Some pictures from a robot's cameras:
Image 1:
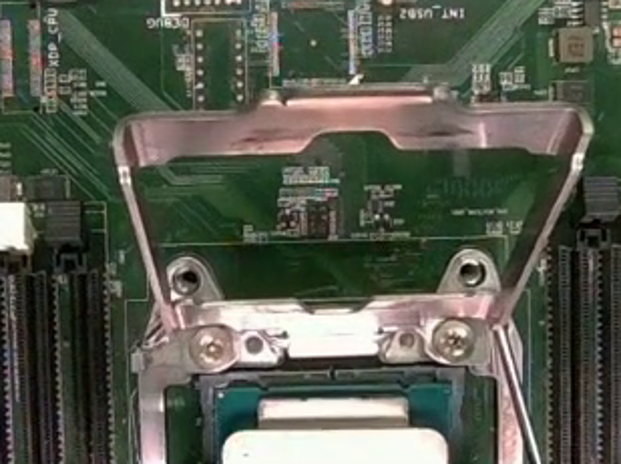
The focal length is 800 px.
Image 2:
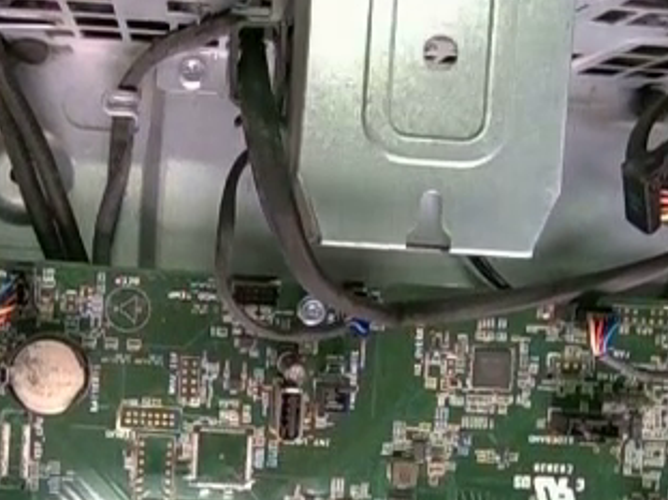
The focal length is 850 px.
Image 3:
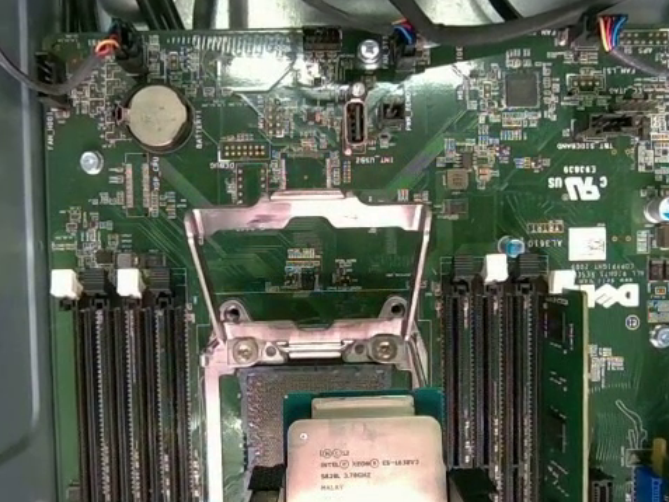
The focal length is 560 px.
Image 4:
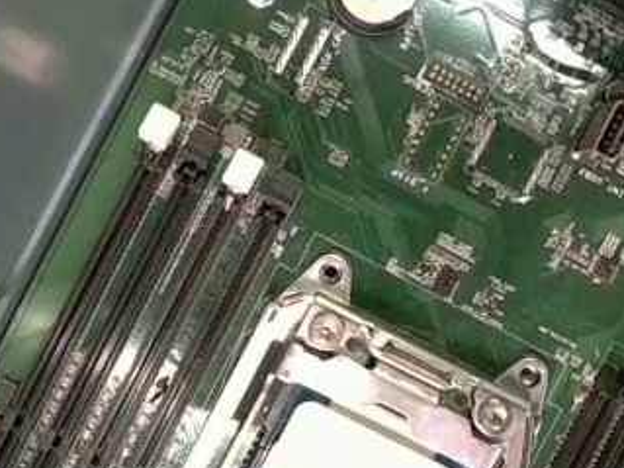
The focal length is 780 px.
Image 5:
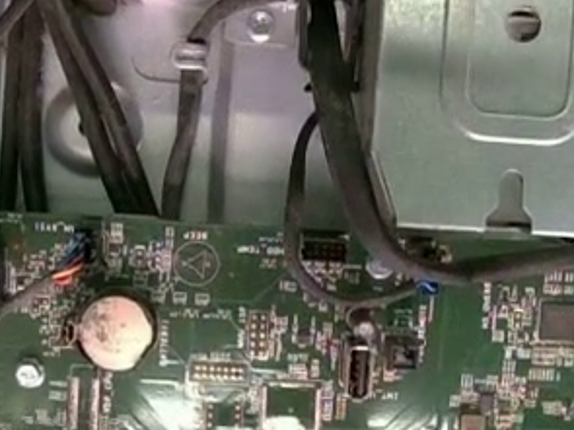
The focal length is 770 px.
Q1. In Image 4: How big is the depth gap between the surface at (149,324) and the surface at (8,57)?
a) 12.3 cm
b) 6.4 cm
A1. b

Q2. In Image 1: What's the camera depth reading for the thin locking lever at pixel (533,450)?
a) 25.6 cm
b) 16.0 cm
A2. b

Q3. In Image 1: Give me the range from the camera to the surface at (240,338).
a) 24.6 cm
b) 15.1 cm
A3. b

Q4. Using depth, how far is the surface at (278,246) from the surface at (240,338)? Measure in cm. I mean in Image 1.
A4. 2.0 cm

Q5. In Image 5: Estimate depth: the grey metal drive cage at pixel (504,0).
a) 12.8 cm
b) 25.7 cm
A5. a

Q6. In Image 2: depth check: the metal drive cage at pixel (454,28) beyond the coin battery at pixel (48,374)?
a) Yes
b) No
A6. b

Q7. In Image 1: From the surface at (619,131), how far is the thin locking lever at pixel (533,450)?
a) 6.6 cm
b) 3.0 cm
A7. a

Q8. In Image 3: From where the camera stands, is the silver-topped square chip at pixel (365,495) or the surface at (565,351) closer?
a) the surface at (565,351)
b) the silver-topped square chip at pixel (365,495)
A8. b

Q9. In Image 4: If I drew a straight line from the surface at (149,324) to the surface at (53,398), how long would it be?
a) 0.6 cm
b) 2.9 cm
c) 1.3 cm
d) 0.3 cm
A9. b

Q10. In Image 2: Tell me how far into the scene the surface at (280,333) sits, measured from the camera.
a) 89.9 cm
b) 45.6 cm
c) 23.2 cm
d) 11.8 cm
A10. c

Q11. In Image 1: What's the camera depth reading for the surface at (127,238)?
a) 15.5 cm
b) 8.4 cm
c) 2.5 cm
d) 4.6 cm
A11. a

